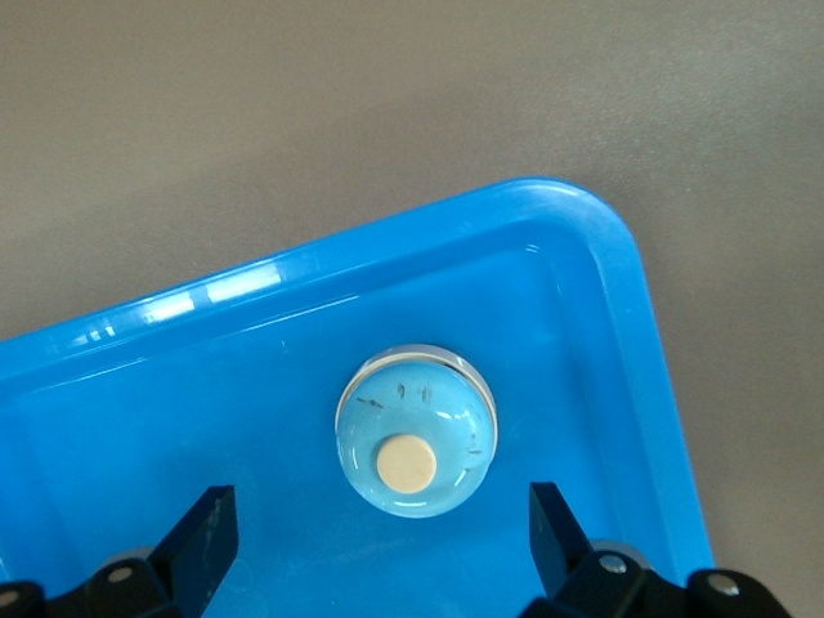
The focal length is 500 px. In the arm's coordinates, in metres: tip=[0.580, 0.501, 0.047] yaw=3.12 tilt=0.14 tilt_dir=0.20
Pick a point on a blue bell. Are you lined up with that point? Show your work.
Blue bell: at (417, 430)
Going straight down, the gripper lands at: (384, 488)
Offset right in the picture ~ 0.011 m
Offset up in the picture ~ 0.018 m
Picture right, in the arm's axes = (cos(yaw), sin(yaw)) = (cos(3.12), sin(3.12)) = (-1.000, 0.022)
Picture up, in the arm's axes = (-sin(yaw), cos(yaw)) = (-0.022, -1.000)
Move = offset right * picture right + offset up * picture up = 0.011 * (-1.000, 0.022) + 0.018 * (-0.022, -1.000) = (-0.011, -0.018) m
Target = tip + move = (0.580, 0.501) + (-0.011, -0.018) = (0.569, 0.483) m
Distance to move = sqrt((-0.011)**2 + (-0.018)**2) = 0.021 m
Lined up (within 0.02 m)? 0.021 >= 0.02, so no
